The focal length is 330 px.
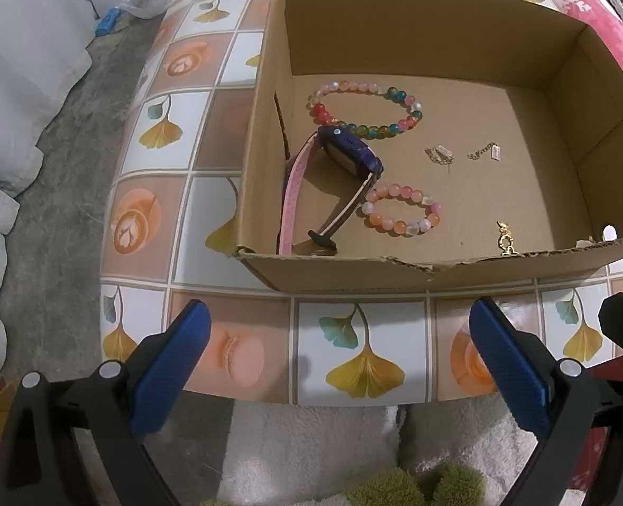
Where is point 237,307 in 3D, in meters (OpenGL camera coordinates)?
(-0.054, -0.041, -0.233)

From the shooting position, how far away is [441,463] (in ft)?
0.749

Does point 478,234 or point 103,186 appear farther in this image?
point 103,186

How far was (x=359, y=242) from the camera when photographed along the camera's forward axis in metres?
0.243

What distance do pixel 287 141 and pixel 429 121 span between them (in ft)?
0.432

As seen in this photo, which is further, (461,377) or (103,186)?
(103,186)

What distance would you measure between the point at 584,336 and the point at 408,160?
228 mm

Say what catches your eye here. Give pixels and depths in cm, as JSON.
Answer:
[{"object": "watch", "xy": [353, 150], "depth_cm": 21.5}]

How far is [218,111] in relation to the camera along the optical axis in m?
0.283

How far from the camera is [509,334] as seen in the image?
3.22 inches

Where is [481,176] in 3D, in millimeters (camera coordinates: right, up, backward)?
(148, 64, -249)

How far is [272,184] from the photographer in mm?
189

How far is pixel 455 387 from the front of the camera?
0.681 ft

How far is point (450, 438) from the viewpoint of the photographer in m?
0.244

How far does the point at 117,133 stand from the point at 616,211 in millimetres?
1172

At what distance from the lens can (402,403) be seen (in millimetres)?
208

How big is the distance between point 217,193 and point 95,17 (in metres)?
1.679
